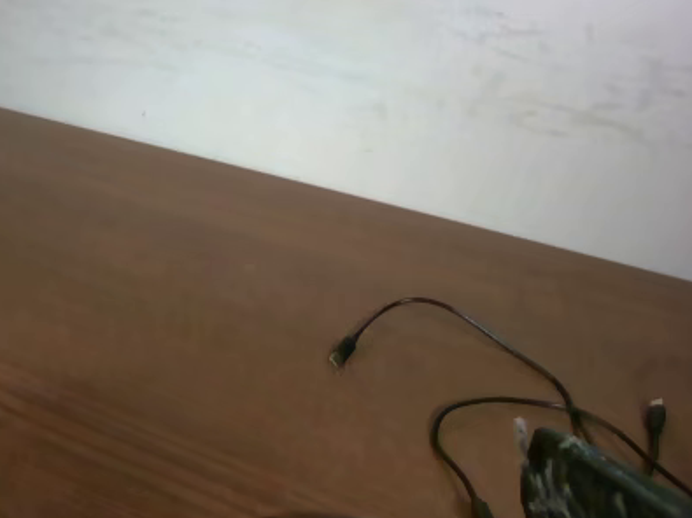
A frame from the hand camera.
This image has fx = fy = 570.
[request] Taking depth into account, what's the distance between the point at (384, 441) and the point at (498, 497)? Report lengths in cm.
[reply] approximately 6.4 centimeters
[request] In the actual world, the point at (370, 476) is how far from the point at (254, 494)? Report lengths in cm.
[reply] approximately 6.4 centimeters
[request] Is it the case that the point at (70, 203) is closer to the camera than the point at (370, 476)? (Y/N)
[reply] N
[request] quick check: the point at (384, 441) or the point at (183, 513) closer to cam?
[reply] the point at (183, 513)
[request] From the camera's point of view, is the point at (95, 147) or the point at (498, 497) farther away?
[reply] the point at (95, 147)
